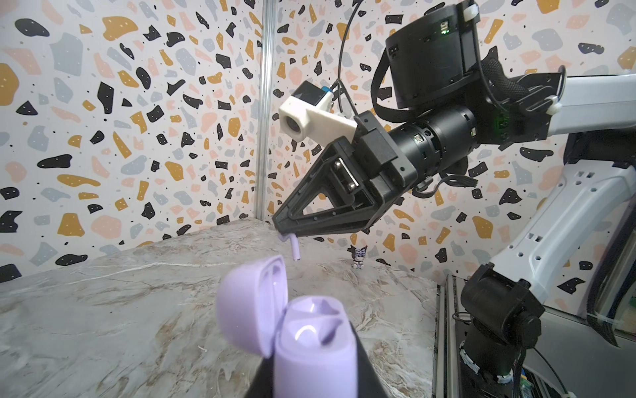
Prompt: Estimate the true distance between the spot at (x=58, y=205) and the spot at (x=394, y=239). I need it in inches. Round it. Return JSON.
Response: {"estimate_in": 33}

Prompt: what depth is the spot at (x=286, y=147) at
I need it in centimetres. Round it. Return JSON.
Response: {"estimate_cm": 89}

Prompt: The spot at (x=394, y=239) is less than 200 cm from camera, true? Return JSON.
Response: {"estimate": true}

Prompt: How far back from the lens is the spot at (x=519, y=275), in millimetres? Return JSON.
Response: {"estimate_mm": 303}

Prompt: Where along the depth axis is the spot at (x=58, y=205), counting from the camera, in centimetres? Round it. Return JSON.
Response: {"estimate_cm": 47}

